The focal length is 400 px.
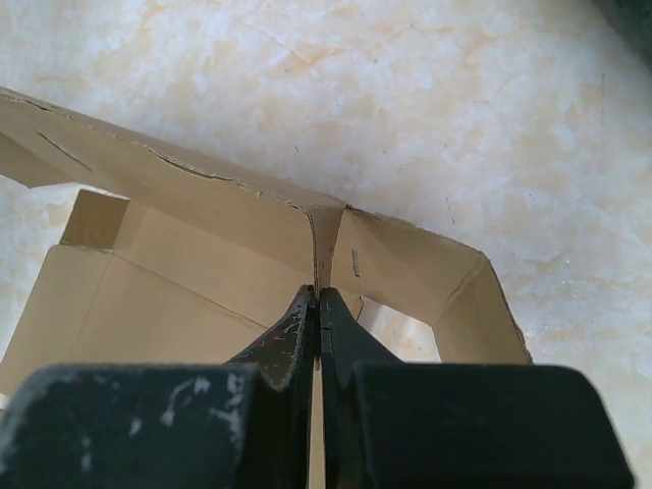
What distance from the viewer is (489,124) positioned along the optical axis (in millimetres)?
343

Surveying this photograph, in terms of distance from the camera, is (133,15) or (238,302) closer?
(238,302)

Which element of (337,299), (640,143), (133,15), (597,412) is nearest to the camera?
(597,412)

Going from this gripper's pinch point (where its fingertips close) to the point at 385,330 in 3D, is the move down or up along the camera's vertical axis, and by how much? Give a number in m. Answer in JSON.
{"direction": "down", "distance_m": 0.050}

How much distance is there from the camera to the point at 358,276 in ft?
1.036

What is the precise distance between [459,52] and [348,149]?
13.1cm

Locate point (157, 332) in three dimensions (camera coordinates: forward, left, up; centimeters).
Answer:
(39.0, 16.5, -8.3)

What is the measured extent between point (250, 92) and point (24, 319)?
1.087 feet

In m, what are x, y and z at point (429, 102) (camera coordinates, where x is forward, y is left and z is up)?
(0.357, -0.093, 0.130)

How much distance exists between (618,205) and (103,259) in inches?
18.68

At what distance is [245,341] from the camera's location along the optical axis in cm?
36.9

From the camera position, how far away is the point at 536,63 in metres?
0.340

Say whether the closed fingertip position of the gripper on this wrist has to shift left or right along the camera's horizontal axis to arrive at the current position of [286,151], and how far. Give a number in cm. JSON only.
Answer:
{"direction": "left", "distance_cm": 3.4}

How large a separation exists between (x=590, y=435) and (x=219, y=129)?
0.415m

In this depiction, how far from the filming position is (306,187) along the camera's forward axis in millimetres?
373

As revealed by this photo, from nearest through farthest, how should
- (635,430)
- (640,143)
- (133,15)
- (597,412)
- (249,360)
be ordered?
(597,412), (249,360), (635,430), (640,143), (133,15)

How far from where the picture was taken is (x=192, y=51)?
42.3cm

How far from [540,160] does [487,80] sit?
0.084 meters

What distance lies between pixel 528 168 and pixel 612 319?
0.134 m

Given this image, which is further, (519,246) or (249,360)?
(519,246)

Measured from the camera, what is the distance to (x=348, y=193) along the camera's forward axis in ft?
1.190

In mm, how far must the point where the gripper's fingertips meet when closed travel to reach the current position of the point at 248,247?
237

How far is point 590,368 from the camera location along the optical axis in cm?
30.2

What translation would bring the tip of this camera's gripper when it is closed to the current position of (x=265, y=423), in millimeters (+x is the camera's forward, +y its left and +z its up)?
(-112, 2, 4)

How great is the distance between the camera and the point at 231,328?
1.225ft

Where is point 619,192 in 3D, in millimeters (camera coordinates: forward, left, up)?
(313, -233, 44)

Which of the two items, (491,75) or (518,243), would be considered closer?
(518,243)
